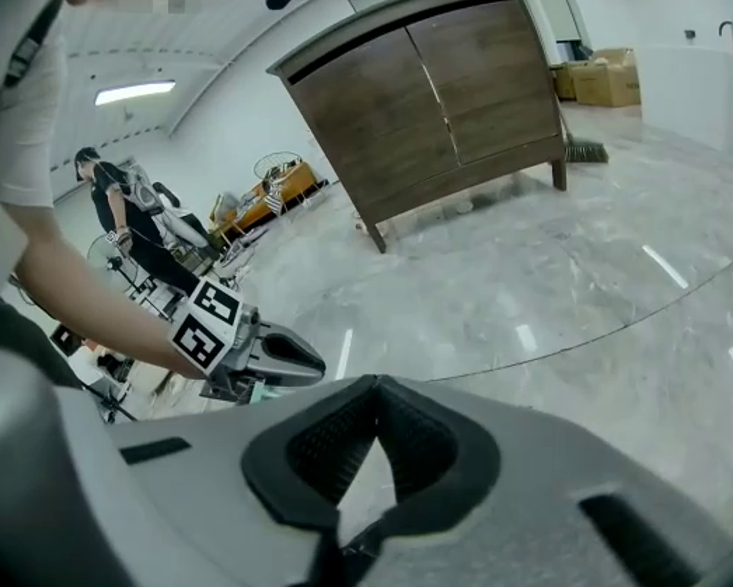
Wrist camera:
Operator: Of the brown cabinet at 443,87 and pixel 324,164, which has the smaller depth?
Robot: The brown cabinet at 443,87
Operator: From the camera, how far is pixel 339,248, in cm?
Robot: 108.8 cm
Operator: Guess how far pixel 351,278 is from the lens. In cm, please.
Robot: 83.3 cm
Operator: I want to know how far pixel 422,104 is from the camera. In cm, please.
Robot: 46.7 cm
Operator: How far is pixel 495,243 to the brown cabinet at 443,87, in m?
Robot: 0.499 m
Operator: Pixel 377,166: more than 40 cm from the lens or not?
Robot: Yes
